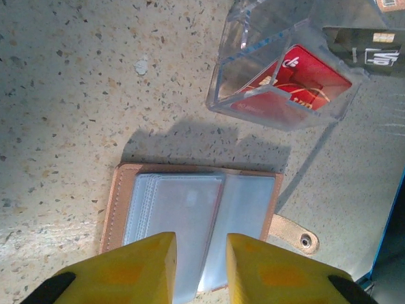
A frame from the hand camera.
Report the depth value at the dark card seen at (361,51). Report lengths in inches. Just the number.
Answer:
5.8
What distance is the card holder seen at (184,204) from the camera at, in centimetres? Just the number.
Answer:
17.0
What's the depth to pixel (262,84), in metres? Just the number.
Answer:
0.157
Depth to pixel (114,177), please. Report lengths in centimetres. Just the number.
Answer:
14.2
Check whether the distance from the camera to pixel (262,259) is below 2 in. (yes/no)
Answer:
no
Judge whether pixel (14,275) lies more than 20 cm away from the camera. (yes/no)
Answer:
no
